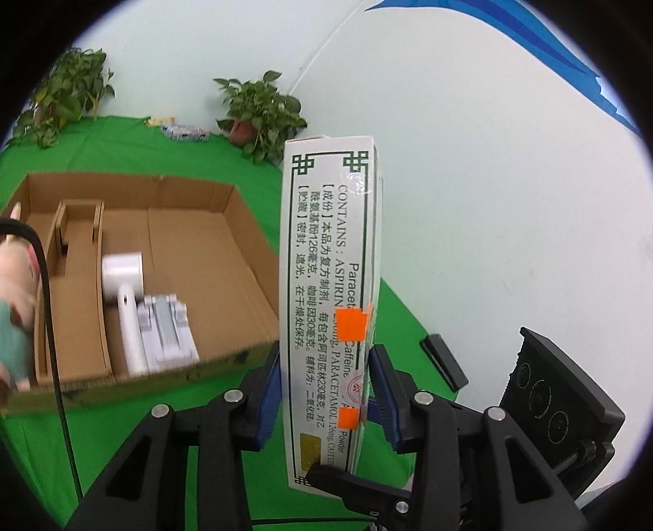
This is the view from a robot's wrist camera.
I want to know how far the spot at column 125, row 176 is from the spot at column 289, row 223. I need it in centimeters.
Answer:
Approximately 42.7 cm.
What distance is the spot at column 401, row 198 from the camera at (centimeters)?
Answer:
63.7 cm, roughly.
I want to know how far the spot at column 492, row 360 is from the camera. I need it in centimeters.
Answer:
I'd estimate 51.5 cm.
